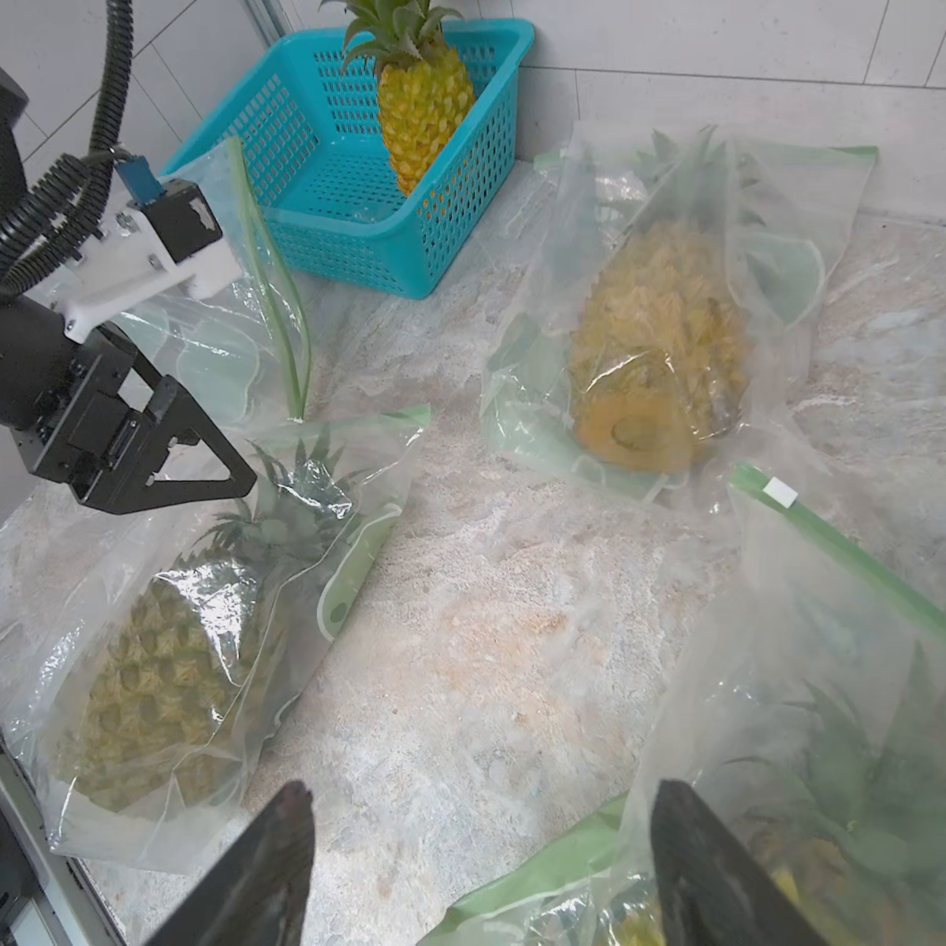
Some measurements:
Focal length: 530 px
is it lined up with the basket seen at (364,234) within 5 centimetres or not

nope

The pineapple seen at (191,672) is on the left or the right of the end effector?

left

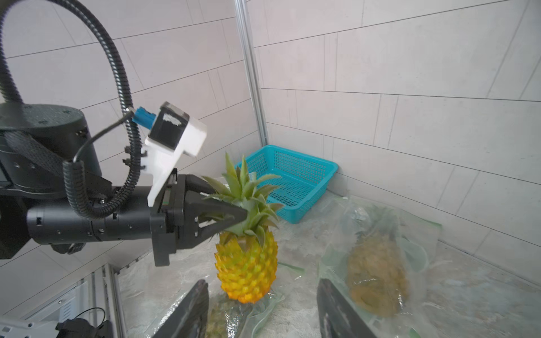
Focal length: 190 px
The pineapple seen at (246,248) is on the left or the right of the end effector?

left

